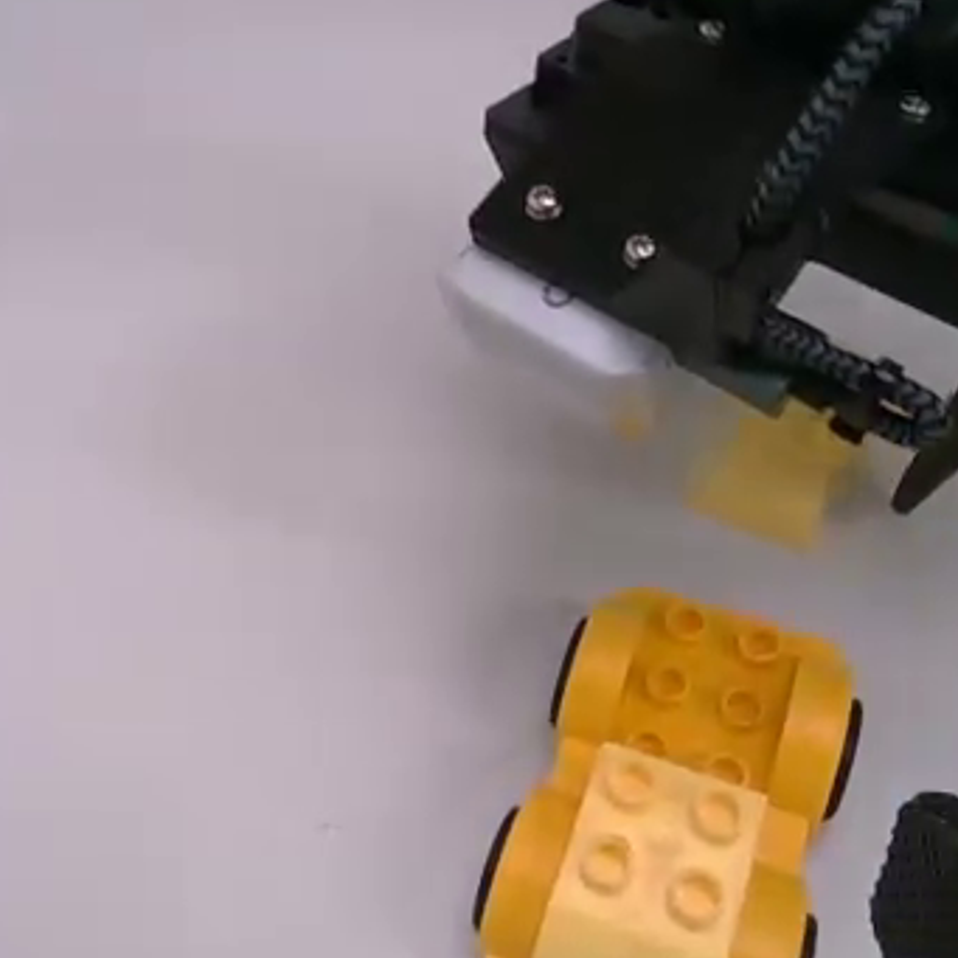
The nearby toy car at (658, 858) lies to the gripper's right.
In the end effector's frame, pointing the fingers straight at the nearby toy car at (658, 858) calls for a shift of 6 centimeters to the right and 8 centimeters down.
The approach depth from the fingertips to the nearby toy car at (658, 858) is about 8 centimeters.
